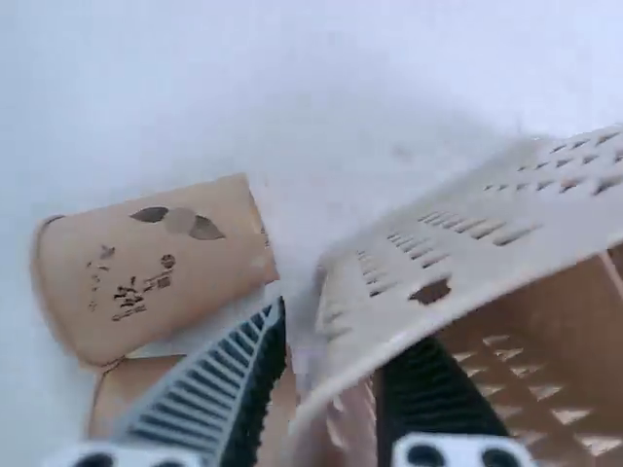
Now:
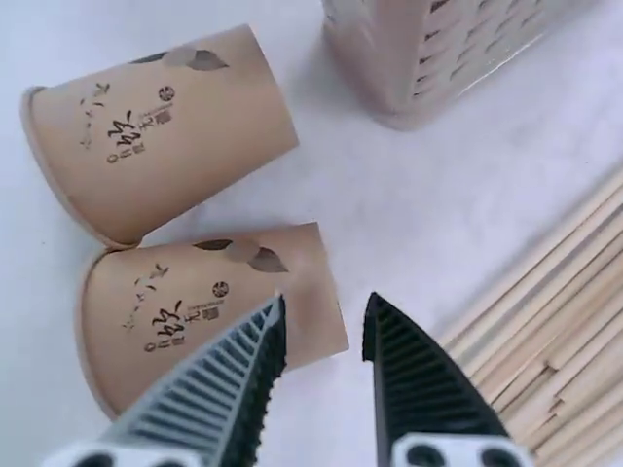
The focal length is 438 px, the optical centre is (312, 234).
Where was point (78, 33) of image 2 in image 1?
[81, 111]
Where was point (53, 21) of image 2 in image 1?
[53, 93]
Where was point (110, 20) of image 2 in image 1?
[117, 105]
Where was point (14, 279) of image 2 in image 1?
[13, 340]
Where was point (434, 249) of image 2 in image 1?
hidden
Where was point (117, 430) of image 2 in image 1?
on the gripper
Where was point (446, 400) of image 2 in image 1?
on the gripper
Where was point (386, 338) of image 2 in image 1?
on the gripper
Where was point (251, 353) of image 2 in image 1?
on the gripper
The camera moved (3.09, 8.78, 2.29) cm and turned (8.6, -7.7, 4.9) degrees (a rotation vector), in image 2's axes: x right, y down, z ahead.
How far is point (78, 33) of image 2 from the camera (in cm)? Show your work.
Same point in image 1: (81, 111)
Lens distortion: small
Without the rotation = (81, 111) rotated by (-8.6, 7.7, -4.9) degrees = (150, 200)
Shift in y = 200 - 33 = 167 px
Pixels from centre = 200 - 234 = -34 px
Depth = (focal length * move down - pixels from centre * move ahead) / shift = (438 * 8.78 - (-34) * 2.29) / 167 = (3845.64 - (-77.86)) / 167 = 3923.5 / 167 = 23.5 cm
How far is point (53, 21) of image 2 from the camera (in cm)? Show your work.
Same point in image 1: (53, 93)
Lens distortion: small
Without the rotation = (53, 93) rotated by (-8.6, 7.7, -4.9) degrees = (126, 187)
Shift in y = 187 - 21 = 166 px
Pixels from centre = 187 - 234 = -47 px
Depth = (focal length * move down - pixels from centre * move ahead) / shift = (438 * 8.78 - (-47) * 2.29) / 166 = (3845.64 - (-107.63)) / 166 = 3953.27 / 166 = 23.8 cm
